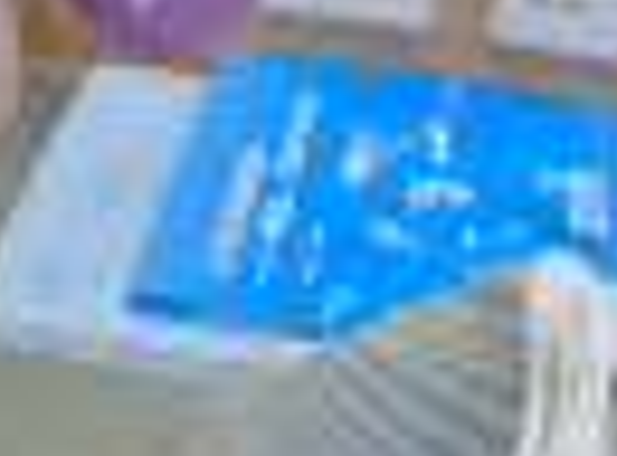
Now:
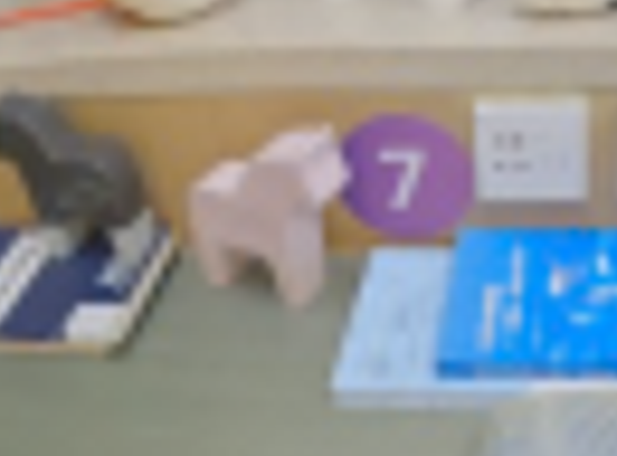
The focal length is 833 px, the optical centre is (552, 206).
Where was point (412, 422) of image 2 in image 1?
[90, 389]
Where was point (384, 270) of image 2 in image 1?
[98, 104]
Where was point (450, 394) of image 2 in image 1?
[151, 348]
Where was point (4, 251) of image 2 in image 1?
out of view
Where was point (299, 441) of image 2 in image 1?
out of view
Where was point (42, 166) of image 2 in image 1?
out of view
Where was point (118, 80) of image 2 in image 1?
out of view
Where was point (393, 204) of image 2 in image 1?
out of view
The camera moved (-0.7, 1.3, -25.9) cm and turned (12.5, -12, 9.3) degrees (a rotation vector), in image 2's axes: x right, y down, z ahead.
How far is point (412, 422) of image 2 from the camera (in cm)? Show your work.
Same point in image 1: (90, 389)
Lens distortion: too large to triangulate
Estimated depth ~ 55.5 cm
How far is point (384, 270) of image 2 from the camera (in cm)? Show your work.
Same point in image 1: (98, 104)
Lens distortion: too large to triangulate
Estimated depth ~ 68.0 cm
